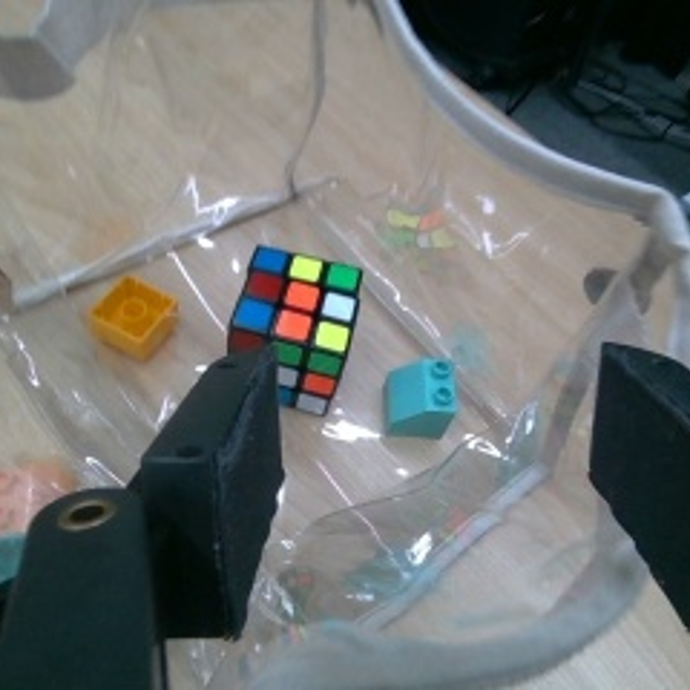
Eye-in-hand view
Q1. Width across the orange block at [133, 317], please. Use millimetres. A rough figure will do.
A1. 37

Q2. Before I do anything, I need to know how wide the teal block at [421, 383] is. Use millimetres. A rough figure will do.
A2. 37

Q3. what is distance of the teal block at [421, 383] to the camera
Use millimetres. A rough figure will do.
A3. 320

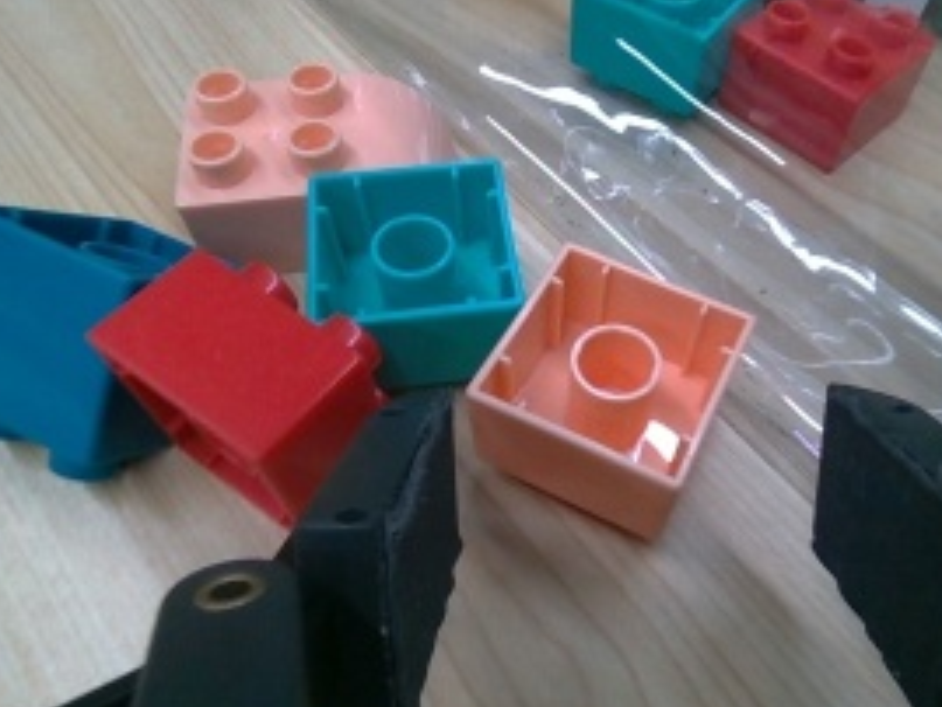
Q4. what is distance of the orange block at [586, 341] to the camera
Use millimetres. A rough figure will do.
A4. 108

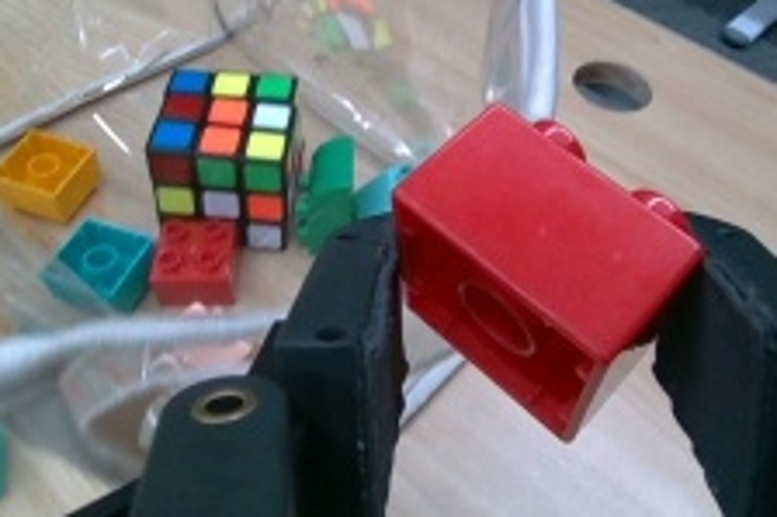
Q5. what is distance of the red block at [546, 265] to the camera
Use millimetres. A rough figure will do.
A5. 87

